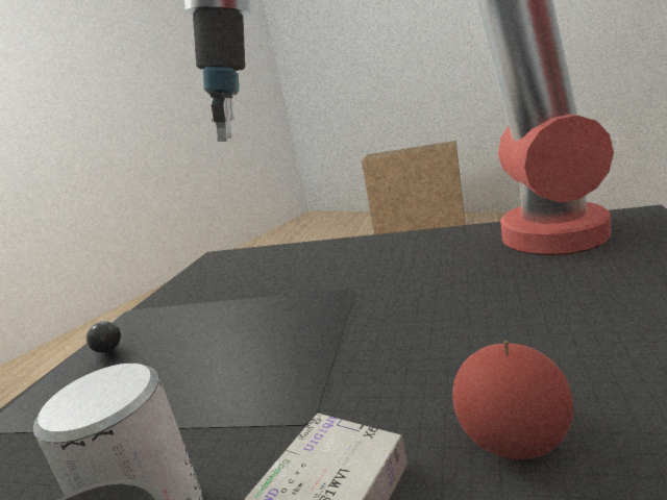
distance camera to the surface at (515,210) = 701 mm.
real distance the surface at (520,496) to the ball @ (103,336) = 493 mm.
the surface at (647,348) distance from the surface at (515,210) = 330 mm.
